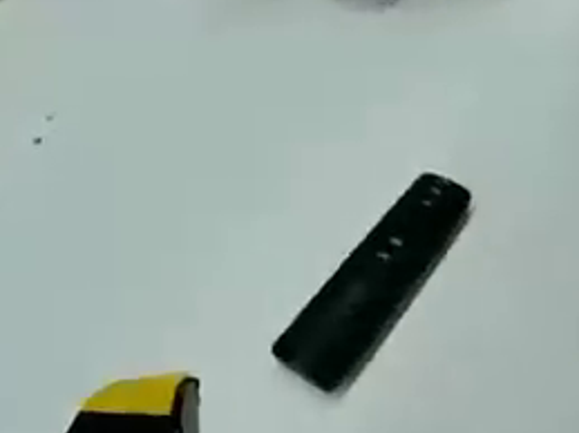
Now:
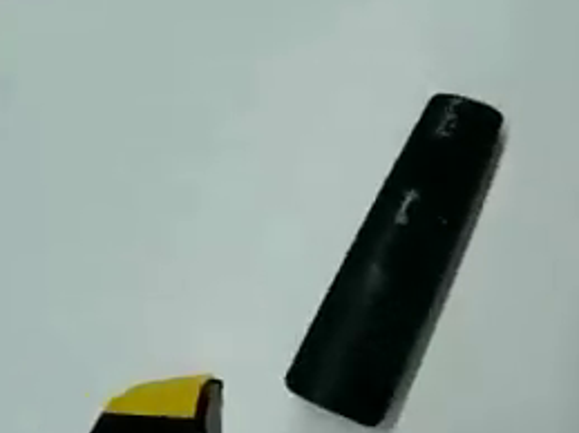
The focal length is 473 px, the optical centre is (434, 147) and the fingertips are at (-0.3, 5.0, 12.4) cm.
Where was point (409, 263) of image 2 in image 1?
[384, 285]
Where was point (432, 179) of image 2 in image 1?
[410, 232]
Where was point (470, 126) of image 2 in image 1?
[445, 199]
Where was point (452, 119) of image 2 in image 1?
[432, 192]
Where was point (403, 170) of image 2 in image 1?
[388, 223]
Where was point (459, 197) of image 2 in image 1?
[427, 247]
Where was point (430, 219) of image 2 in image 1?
[402, 258]
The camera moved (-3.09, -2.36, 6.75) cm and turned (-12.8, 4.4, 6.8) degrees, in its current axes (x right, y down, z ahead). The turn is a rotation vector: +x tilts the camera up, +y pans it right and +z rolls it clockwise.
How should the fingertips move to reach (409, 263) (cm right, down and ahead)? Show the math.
In image 1: (384, 285)
Lens distortion: small
With the camera's turn undone = (384, 285) rotated by (12.8, -4.4, -6.8) degrees = (360, 183)
Shift in y = 183 - 263 = -80 px
Pixels from centre = 183 - 147 = 36 px
Depth = (focal length * move down - pixels from centre * move ahead) / shift = (473 * (-2.36) - 36 * 6.75) / (-80) = (-1116.28 - 243) / (-80) = -1359.28 / (-80) = 17.0 cm
Right of the camera = (x - centre x) * depth / focal length = (409 - 434) * 17.0 / 473 = -0.9 cm
Down from the camera = (y - centre y) * depth / focal length = (263 - 147) * 17.0 / 473 = 4.2 cm
Offset = (right, down, depth) - fingertips = (-0.9, 4.2, 17.0) - (-0.3, 5.0, 12.4) = (-0.6, -0.8, 4.6) cm
Is that point where the fingertips would close? no
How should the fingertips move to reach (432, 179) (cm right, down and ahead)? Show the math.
In image 1: (410, 232)
Lens distortion: small
With the camera's turn undone = (410, 232) rotated by (12.8, -4.4, -6.8) degrees = (378, 130)
Shift in x = 378 - 432 = -54 px
Pixels from centre = 378 - 434 = -56 px
Depth = (focal length * move right - pixels from centre * move ahead) / shift = (473 * (-3.09) - (-56) * 6.75) / (-54) = (-1461.57 - (-378)) / (-54) = -1083.57 / (-54) = 20.1 cm
Right of the camera = (x - centre x) * depth / focal length = (432 - 434) * 20.1 / 473 = -0.1 cm
Down from the camera = (y - centre y) * depth / focal length = (179 - 147) * 20.1 / 473 = 1.4 cm
Offset = (right, down, depth) - fingertips = (-0.1, 1.4, 20.1) - (-0.3, 5.0, 12.4) = (0.2, -3.6, 7.7) cm
Is that point where the fingertips would close? no
